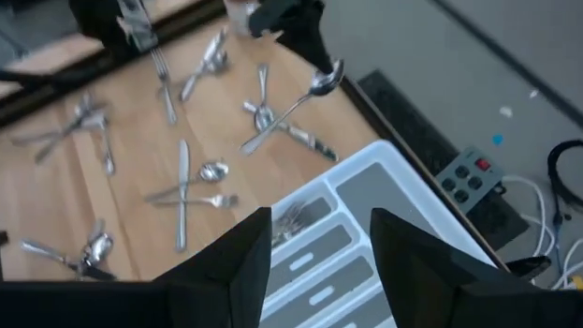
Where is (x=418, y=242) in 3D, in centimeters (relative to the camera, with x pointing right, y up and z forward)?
(3.3, -2.0, 7.7)

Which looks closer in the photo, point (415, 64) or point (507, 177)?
point (507, 177)

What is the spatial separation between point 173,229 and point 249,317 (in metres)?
0.517

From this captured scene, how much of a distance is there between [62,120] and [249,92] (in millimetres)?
432

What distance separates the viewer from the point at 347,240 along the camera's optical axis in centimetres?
49.0

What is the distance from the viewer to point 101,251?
0.536 m

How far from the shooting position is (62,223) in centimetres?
57.6

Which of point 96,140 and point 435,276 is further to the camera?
point 96,140

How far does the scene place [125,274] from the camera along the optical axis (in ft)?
1.708

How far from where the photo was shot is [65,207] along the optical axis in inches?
23.20

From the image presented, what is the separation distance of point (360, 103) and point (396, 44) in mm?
1360

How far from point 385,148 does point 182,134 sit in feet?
1.303

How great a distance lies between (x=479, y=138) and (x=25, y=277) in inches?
65.85

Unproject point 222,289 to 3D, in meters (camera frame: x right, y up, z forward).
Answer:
(-0.012, -0.022, 0.054)

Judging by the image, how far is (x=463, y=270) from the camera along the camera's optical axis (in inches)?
2.49

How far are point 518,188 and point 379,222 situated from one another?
1563mm

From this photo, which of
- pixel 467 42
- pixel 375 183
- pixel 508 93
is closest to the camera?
pixel 375 183

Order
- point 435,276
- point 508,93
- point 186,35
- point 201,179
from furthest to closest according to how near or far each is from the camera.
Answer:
point 508,93, point 186,35, point 201,179, point 435,276

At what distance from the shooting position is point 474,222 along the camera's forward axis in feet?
2.410

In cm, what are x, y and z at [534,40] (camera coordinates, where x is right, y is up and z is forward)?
(131.1, 66.3, 161.7)

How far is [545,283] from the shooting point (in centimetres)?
115.5

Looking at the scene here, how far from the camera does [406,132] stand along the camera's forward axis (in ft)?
2.817

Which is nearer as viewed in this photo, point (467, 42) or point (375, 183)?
point (375, 183)
